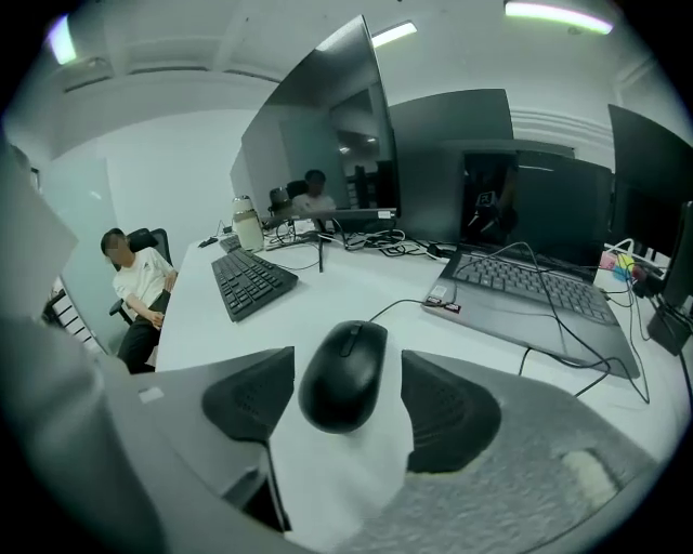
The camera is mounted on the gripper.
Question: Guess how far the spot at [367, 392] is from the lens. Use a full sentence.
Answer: The spot at [367, 392] lies at roughly 0.093 m from the camera.

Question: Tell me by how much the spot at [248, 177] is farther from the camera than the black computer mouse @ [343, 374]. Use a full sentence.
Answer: The difference in camera distance, the spot at [248, 177] minus the black computer mouse @ [343, 374], is 0.482 m.

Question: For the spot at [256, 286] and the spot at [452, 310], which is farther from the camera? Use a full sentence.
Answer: Of the spot at [256, 286] and the spot at [452, 310], the camera is farther from the spot at [256, 286].

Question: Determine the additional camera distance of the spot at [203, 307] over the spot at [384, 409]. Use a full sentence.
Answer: The spot at [203, 307] is farther from the camera than the spot at [384, 409] by 0.153 m.

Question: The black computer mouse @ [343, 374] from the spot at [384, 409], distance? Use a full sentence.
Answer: As the crow flies, the black computer mouse @ [343, 374] to the spot at [384, 409] is 0.047 m.

